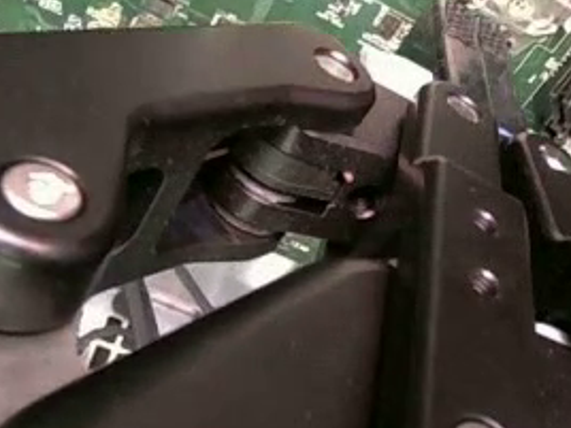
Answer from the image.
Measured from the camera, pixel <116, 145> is 9 centimetres away.
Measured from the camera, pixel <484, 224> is 10 centimetres away.
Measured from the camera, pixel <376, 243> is 11 centimetres away.
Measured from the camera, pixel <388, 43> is 21 centimetres away.
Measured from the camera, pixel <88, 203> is 8 centimetres away.
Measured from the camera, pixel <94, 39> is 10 centimetres away.
